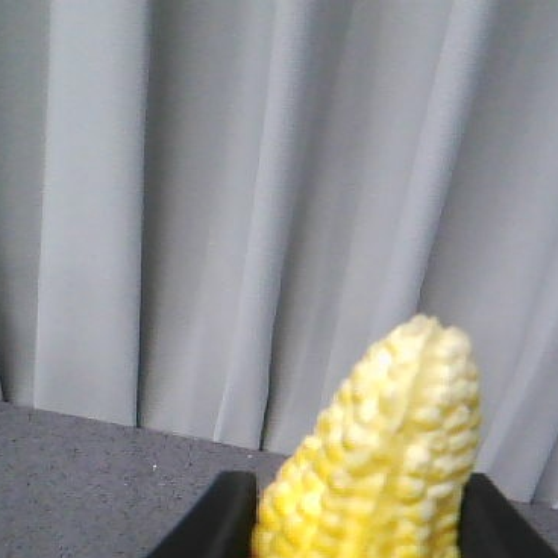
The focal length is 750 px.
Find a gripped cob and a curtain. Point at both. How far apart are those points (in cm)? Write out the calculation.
Gripped cob: pixel (363, 487), depth ≈ 10.2 cm
Curtain: pixel (97, 184), depth ≈ 60.1 cm
Difference across the image ≈ 25.1 cm
Depth difference = 60.1 − 10.2 = 49.9 cm
Total distance = √(difference across the image² + depth difference²) = √(25.1² + 49.9²) = 55.9 cm
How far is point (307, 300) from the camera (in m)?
0.669
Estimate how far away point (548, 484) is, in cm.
73.5
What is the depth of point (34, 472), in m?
0.629
